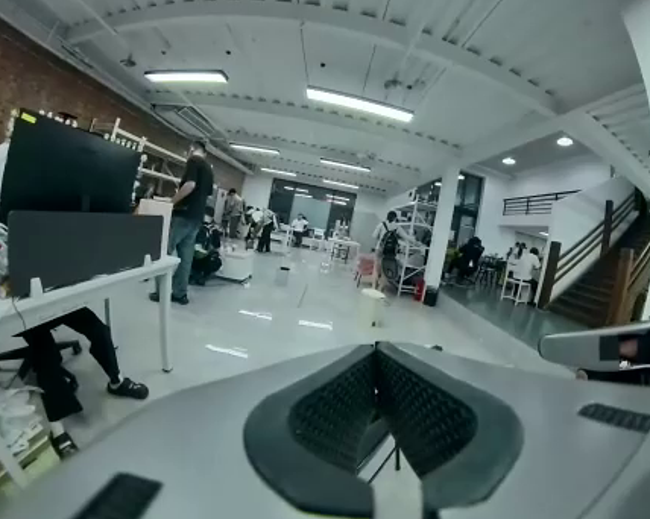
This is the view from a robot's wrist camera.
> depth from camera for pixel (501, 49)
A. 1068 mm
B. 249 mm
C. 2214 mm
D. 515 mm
A.
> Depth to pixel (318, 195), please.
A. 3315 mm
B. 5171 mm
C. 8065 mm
B.
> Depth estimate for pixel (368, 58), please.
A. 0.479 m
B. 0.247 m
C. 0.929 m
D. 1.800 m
D.
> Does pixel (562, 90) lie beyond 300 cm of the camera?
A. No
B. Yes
A.
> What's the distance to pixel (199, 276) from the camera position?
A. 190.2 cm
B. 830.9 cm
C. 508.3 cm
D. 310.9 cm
D.
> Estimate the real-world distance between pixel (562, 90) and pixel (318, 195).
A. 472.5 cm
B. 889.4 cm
A.
